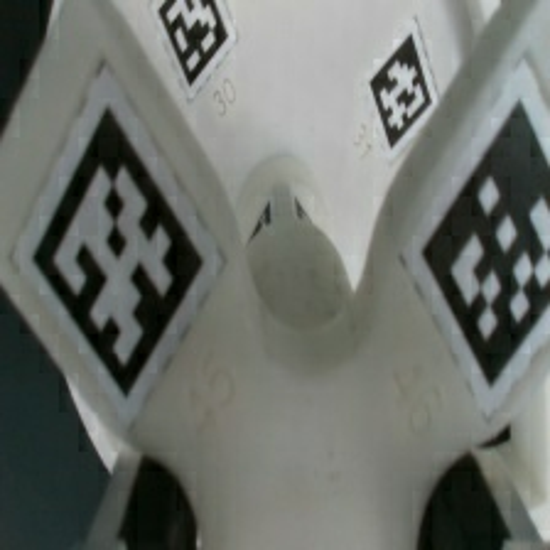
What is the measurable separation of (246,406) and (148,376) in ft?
0.055

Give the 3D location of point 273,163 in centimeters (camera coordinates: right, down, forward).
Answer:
(-0.2, -2.7, 17.1)

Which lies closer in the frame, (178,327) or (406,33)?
(178,327)

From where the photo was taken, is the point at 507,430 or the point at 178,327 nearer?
the point at 178,327

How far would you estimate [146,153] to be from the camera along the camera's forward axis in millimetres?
57

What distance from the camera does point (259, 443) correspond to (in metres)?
0.070

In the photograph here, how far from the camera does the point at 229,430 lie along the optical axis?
2.72 inches

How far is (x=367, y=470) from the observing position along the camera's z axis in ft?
0.234

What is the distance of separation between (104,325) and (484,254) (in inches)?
2.40

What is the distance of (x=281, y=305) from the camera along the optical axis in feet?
0.313

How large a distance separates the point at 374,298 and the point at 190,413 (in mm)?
34

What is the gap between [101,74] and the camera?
0.055 metres

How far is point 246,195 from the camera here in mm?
170

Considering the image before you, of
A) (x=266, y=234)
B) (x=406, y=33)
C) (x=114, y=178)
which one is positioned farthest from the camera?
(x=406, y=33)

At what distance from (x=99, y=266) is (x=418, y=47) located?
5.77 inches

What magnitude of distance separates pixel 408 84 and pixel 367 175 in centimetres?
2.8

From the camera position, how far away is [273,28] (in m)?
0.161

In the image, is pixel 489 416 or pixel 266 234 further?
pixel 266 234

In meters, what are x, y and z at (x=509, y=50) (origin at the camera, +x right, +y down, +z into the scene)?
(0.033, -0.018, 0.056)

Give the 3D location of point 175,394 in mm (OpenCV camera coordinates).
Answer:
(-18, 12, 67)

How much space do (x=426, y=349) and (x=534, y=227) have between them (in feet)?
0.064

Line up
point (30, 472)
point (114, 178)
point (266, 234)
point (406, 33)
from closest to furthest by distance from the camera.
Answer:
point (114, 178)
point (266, 234)
point (406, 33)
point (30, 472)

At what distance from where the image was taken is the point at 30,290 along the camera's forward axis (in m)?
0.061
